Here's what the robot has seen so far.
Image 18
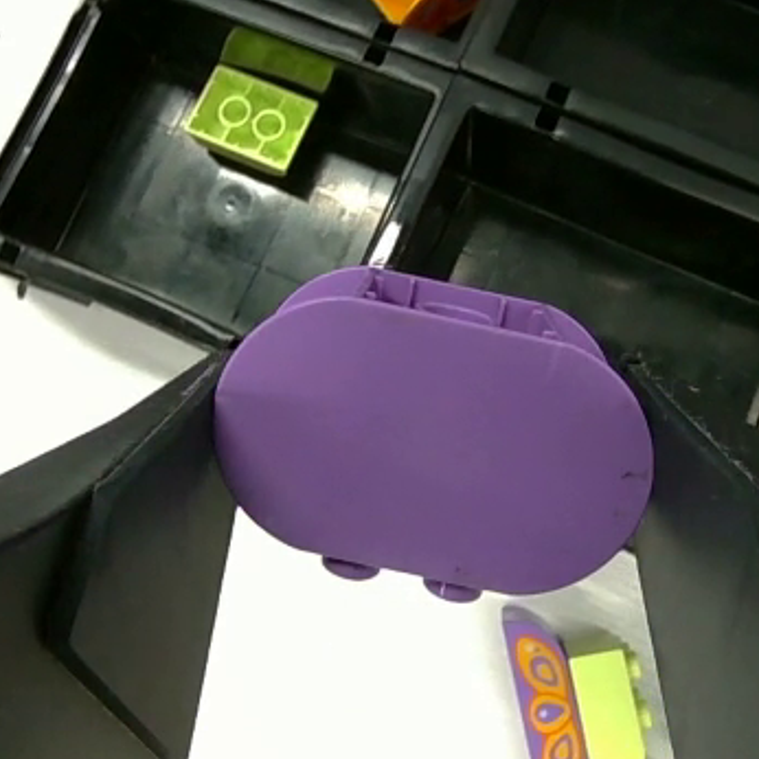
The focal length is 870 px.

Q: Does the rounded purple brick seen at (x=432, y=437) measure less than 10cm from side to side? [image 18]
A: yes
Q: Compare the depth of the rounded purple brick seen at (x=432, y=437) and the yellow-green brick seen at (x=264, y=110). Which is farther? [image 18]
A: the yellow-green brick
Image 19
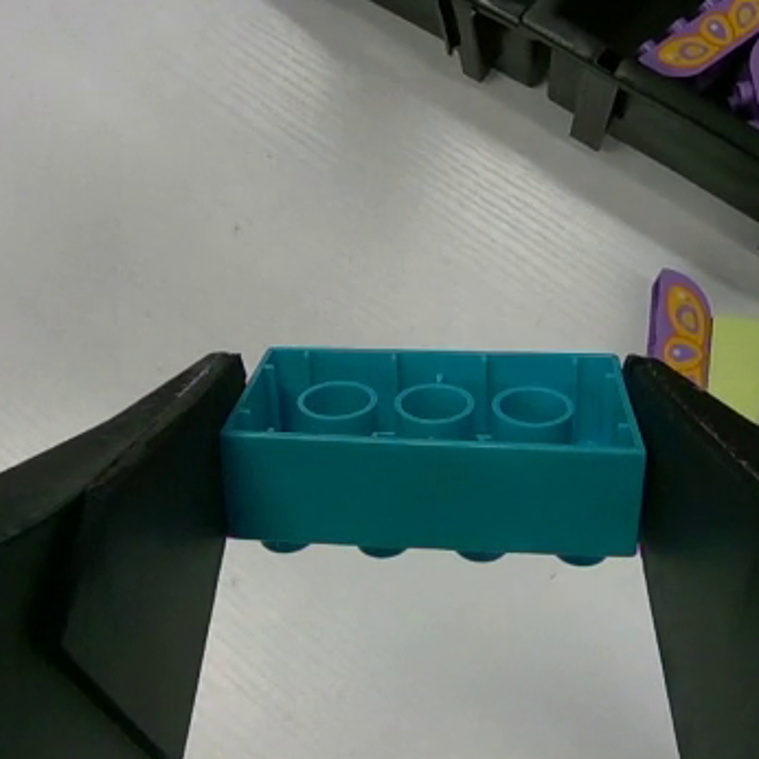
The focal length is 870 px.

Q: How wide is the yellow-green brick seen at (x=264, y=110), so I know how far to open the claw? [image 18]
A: 4.6cm
